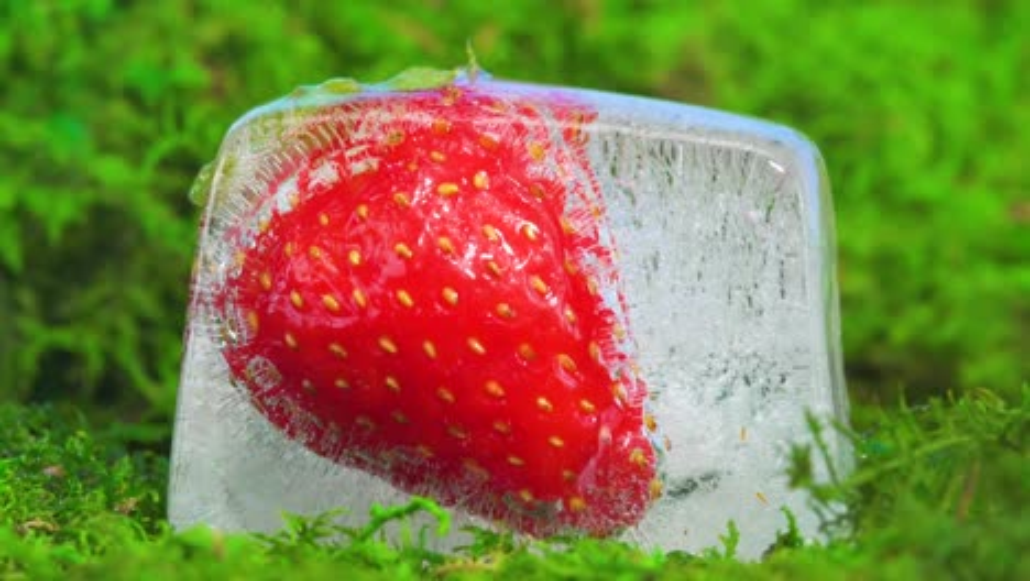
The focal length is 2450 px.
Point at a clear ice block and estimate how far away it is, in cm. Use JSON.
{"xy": [678, 293], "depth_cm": 18.4}
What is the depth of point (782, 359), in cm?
18.3
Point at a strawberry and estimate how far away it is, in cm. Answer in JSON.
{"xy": [447, 309], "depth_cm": 17.4}
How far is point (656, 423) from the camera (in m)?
0.18
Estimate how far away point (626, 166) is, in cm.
18.6
